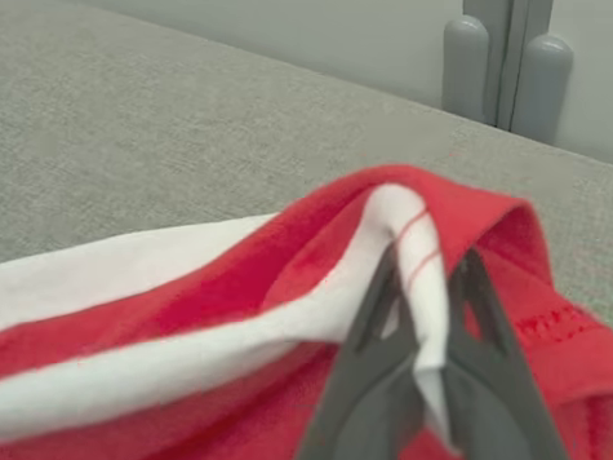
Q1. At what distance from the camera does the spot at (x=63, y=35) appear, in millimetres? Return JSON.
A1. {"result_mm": 356}

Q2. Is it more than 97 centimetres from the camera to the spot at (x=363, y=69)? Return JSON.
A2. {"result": false}

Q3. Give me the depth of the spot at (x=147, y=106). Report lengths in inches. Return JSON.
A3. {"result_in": 12.0}

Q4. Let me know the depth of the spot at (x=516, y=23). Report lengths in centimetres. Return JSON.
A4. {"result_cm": 49.5}

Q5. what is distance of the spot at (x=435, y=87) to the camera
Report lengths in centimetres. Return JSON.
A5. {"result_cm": 58.3}

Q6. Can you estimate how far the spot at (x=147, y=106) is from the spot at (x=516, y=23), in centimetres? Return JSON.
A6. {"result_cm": 32.6}

